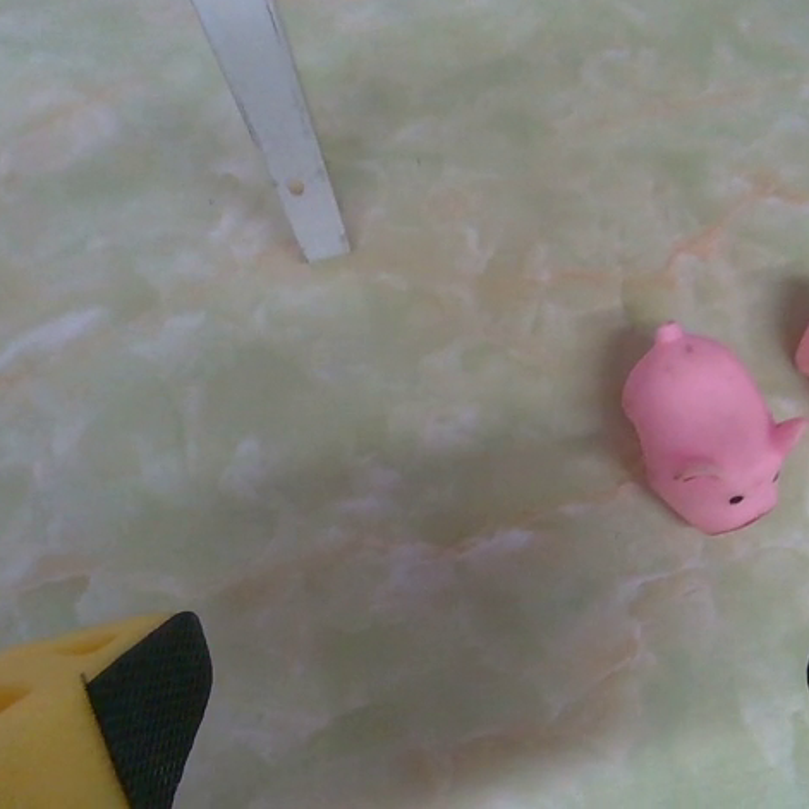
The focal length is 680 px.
Which has the larger distance to the camera, the white leg or the pink pig at pixel (715, 447)? Answer in JSON.

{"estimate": "pink pig"}

Edge to edge, how wide is the pink pig at pixel (715, 447)? In cm, please. No need to be exact. Answer in JSON.

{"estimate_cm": 4}

